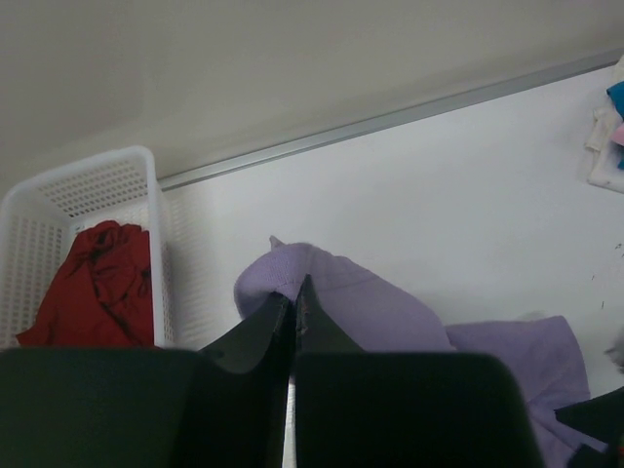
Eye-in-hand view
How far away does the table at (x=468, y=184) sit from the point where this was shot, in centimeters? around 58.4 cm
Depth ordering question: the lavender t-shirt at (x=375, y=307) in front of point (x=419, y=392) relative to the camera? no
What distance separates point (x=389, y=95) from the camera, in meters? around 0.625 m
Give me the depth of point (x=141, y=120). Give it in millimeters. around 560 mm
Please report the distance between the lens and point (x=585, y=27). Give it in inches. around 22.8 in
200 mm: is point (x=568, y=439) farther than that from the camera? yes
